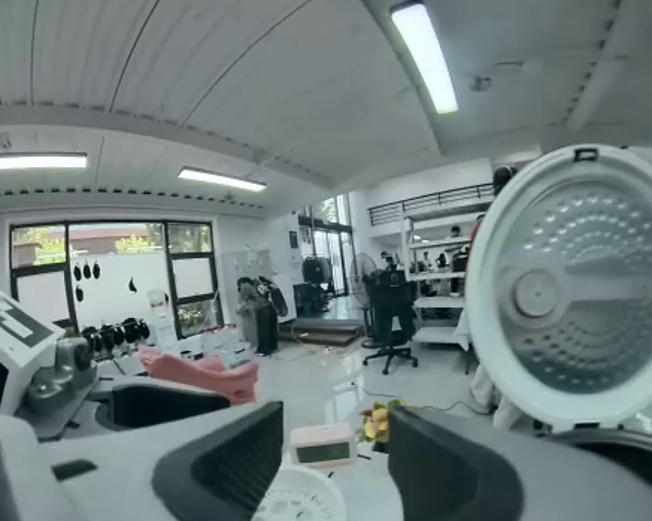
Find the real distance, not the image one, between the point at (226, 158) and the point at (397, 282).
2.49 m
Report the depth value at the point at (397, 282).
2.24 m
Relative to the camera, is the point at (133, 303) farther off than the point at (491, 245)? Return a boolean.
True
depth of the point at (226, 158)
2.62 m
